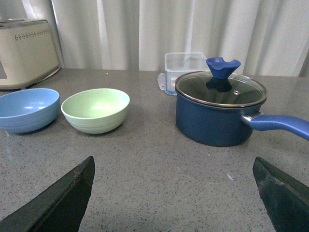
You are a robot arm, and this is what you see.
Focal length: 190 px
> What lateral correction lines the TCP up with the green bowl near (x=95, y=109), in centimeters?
Left by 14.4cm.
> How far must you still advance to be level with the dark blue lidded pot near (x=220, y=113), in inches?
About 7.7in.
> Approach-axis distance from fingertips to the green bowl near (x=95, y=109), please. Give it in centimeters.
About 31.6cm.
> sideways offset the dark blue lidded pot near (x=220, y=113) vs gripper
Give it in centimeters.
Right by 9.6cm.
